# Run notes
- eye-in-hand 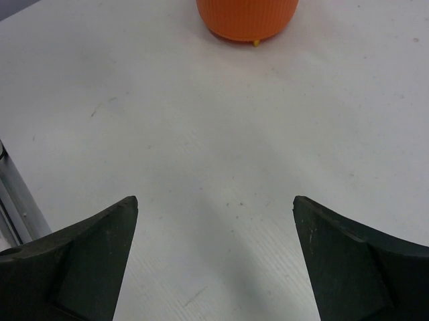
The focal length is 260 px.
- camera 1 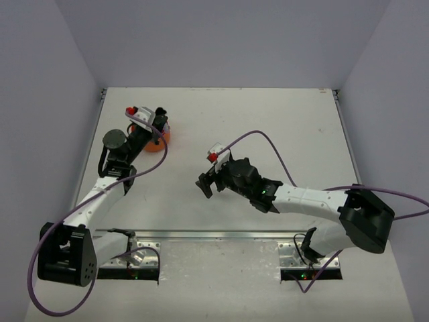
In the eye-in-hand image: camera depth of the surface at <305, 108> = 34.0cm
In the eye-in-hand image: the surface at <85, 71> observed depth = 38.1cm
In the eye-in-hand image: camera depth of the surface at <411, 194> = 29.2cm
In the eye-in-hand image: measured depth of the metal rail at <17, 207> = 30.5cm
